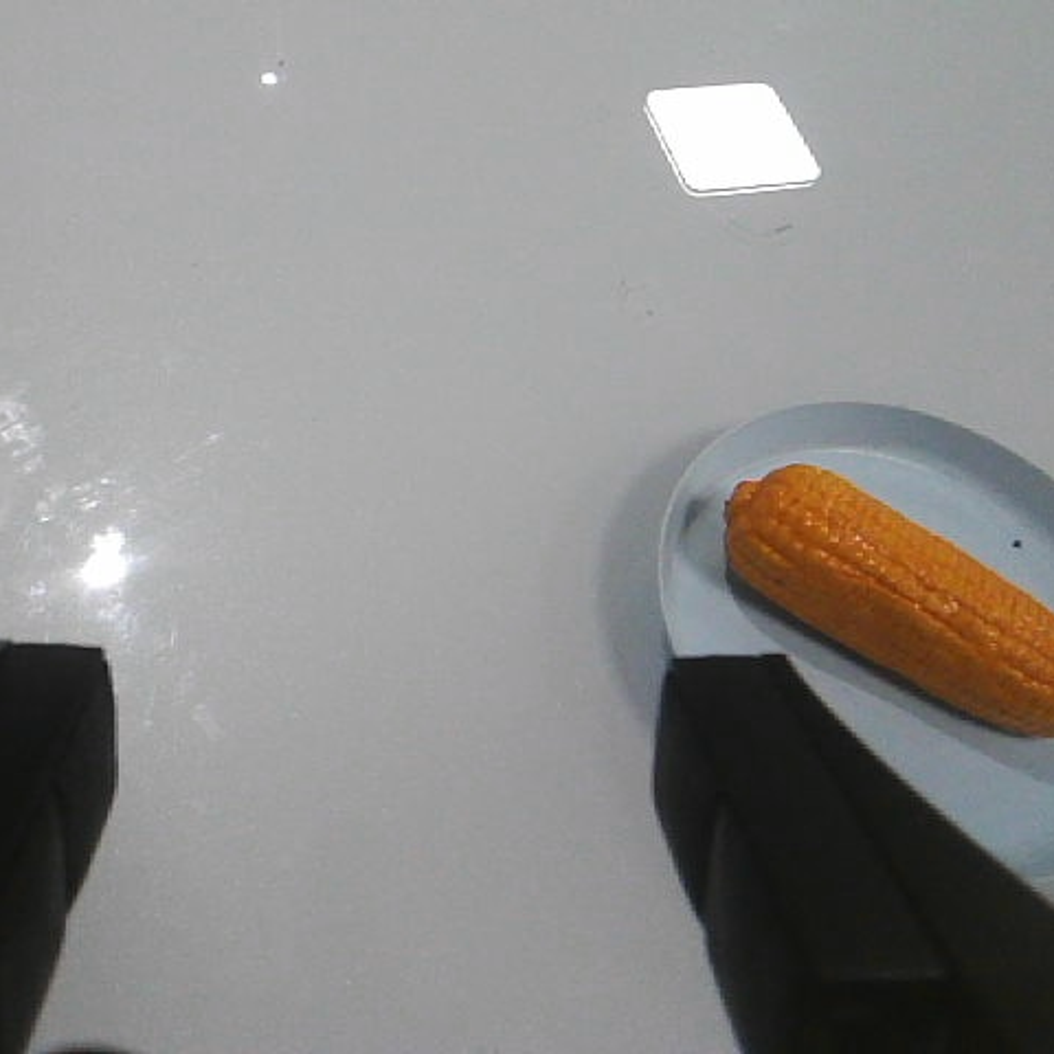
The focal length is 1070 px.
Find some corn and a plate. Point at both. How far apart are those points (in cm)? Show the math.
Corn: at (879, 582), depth ≈ 36.2 cm
Plate: at (1026, 795), depth ≈ 36.2 cm
Offset in the image plane ≈ 8.6 cm
Depth offset = 36.2 - 36.2 = 0.0 cm
Distance = √(offset in the image plane² + depth offset²) = √(8.6² + 0.0²) = 8.6 cm
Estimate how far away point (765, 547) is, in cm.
37.4
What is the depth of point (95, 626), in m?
0.372
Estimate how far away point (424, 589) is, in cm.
39.0
